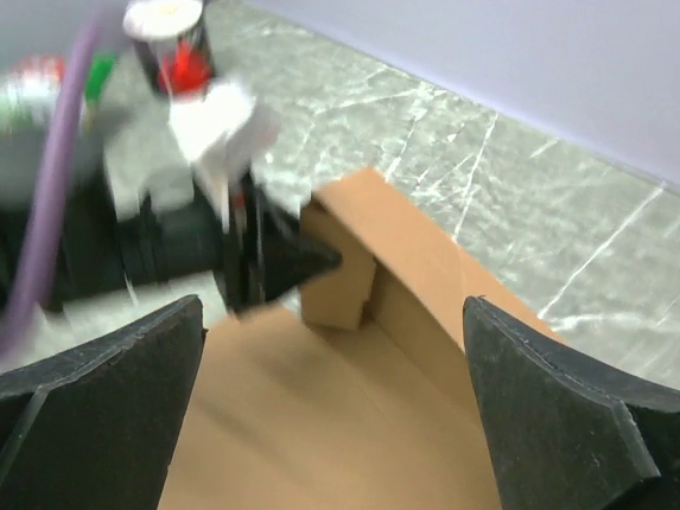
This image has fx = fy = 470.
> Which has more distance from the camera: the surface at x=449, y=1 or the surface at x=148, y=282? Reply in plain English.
The surface at x=449, y=1 is more distant.
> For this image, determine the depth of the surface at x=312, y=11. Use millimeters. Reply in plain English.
The surface at x=312, y=11 sits about 766 millimeters away.
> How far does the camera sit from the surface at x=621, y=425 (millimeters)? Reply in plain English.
The camera is 61 millimeters from the surface at x=621, y=425.
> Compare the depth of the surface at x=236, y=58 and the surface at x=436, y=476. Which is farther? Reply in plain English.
The surface at x=236, y=58.
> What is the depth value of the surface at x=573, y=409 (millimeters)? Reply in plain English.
Close to 74 millimeters.
